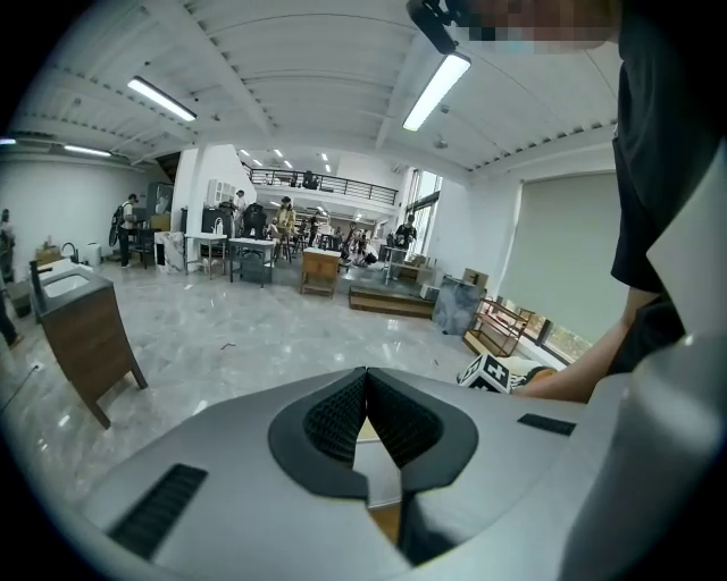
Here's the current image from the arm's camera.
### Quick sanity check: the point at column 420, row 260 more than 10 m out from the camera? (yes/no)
No.

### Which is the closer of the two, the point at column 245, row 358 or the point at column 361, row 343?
point at column 245, row 358

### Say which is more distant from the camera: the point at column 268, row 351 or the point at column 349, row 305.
point at column 349, row 305

